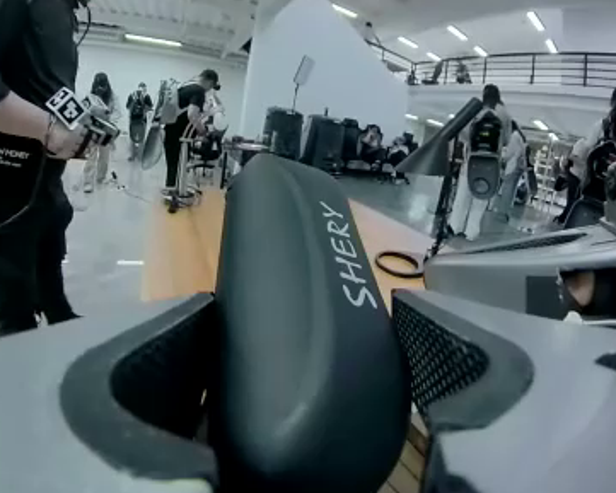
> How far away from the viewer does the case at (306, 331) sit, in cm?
8.1 cm.
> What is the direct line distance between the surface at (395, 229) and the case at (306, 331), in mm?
1057 mm.
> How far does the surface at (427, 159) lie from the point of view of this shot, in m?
0.619 m.
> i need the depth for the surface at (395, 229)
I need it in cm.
106.9 cm.
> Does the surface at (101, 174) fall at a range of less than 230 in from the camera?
Yes.
